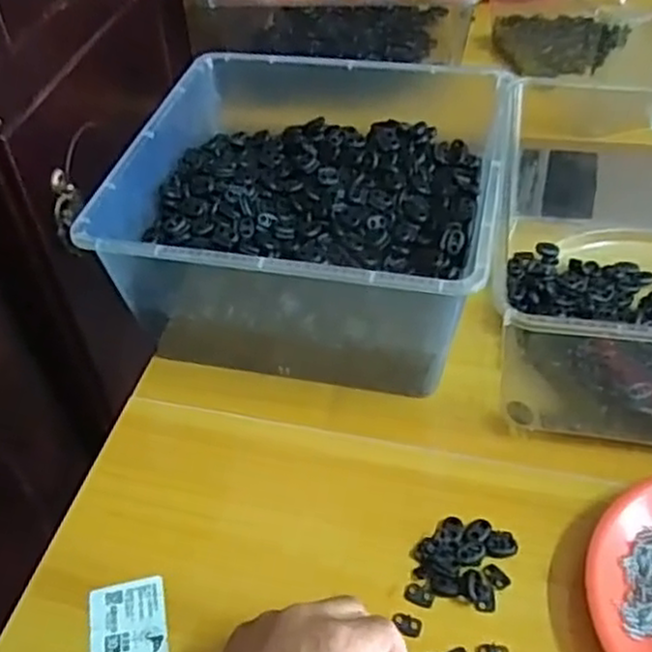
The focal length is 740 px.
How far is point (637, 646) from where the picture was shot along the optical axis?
1.438ft

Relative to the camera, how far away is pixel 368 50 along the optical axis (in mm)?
958

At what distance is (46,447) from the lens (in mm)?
712

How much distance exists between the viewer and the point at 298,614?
0.389 meters

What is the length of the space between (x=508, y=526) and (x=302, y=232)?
0.294 m

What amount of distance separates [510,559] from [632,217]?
82.2 cm

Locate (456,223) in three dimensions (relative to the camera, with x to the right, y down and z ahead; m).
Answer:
(0.108, -0.084, 0.619)

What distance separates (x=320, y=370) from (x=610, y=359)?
226 mm

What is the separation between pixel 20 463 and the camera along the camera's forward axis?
2.255 ft

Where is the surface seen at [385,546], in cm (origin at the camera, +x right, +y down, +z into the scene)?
(4.2, 15.5, 51.4)

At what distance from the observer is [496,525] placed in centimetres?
51.7

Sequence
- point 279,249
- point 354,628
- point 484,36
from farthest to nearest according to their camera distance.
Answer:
point 484,36, point 279,249, point 354,628

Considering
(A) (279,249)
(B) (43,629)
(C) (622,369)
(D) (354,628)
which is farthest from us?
(A) (279,249)

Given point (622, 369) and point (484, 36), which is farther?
point (484, 36)

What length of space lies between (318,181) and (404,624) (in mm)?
397

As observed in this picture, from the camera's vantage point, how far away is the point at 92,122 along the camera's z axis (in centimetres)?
70.2

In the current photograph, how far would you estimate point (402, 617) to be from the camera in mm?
465

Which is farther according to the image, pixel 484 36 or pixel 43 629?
pixel 484 36

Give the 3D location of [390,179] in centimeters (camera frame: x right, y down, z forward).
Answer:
(5.7, -12.9, 66.0)

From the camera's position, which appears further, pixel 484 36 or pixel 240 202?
pixel 484 36

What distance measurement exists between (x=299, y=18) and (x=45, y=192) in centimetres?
56.8

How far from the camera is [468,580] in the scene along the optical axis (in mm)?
472

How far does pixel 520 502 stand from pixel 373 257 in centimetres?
22.4
